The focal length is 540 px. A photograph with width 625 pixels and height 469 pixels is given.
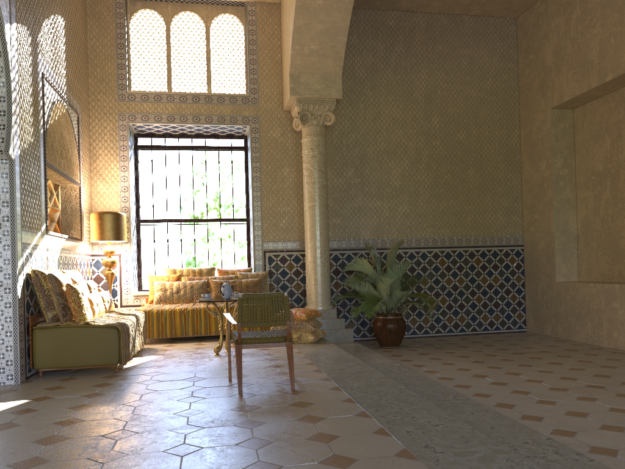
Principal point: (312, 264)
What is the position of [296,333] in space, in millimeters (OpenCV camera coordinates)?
(-323, 1365, 10784)

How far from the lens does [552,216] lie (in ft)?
43.1

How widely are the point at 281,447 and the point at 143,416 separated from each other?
1.88 meters

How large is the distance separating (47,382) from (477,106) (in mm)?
11897

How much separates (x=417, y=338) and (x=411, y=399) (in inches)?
307

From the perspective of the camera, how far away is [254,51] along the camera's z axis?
42.9 feet

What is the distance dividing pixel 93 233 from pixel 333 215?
18.2 ft

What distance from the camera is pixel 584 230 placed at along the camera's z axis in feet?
42.4

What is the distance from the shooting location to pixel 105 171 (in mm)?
12437

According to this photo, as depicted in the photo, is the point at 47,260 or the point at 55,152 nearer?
the point at 47,260

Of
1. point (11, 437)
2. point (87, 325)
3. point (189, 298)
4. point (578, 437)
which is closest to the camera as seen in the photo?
point (11, 437)

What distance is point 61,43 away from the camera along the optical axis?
1022 centimetres

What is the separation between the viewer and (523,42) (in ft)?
46.2

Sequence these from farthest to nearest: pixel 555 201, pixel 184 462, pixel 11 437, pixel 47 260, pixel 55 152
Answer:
pixel 555 201 > pixel 55 152 > pixel 47 260 > pixel 11 437 > pixel 184 462

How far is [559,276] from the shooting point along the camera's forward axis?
13052mm

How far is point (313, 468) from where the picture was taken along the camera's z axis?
4033 millimetres

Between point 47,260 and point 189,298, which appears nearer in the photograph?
point 47,260

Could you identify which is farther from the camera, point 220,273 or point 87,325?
point 220,273

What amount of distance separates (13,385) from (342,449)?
531 centimetres

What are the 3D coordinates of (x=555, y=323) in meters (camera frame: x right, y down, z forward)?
(5.90, 1.42, 13.10)

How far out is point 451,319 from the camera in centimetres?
1396

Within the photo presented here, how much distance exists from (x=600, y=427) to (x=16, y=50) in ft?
29.7

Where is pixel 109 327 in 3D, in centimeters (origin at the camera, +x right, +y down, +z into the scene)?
(-302, 93, 803)
